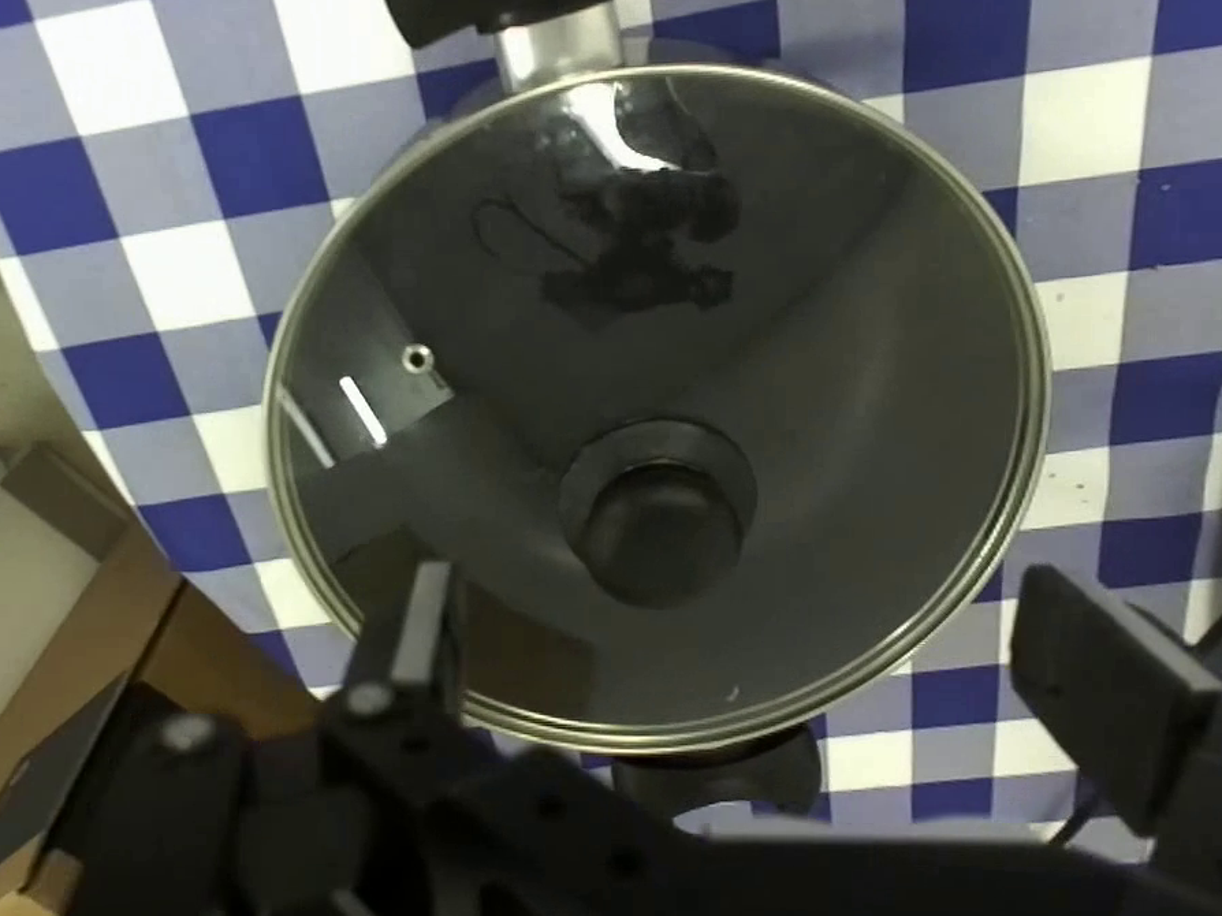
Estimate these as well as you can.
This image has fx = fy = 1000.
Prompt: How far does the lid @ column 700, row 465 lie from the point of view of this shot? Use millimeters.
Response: Approx. 284 mm.

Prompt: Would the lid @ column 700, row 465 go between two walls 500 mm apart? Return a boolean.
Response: True

